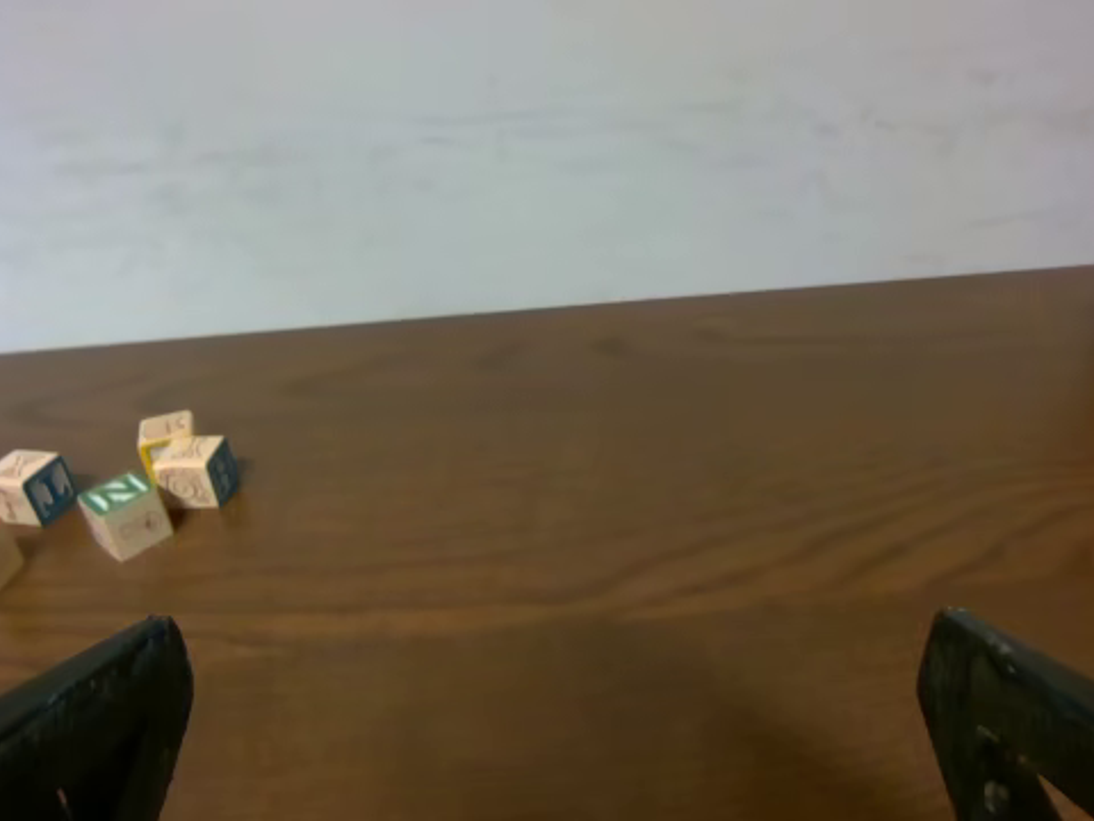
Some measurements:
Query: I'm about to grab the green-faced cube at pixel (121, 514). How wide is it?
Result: 0.036 m.
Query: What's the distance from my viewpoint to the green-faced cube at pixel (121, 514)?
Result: 0.365 m.
